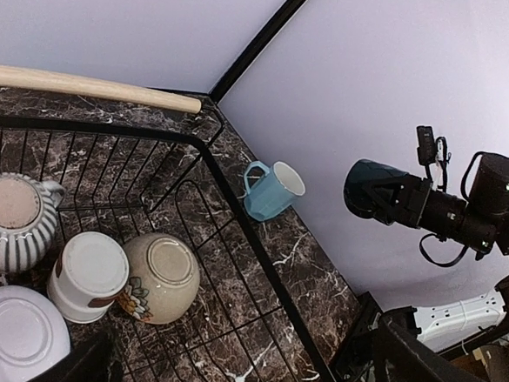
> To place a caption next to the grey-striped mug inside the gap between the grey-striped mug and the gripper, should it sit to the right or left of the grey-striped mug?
right
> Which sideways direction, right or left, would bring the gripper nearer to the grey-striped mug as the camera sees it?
left
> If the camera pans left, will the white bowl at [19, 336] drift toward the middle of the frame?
yes
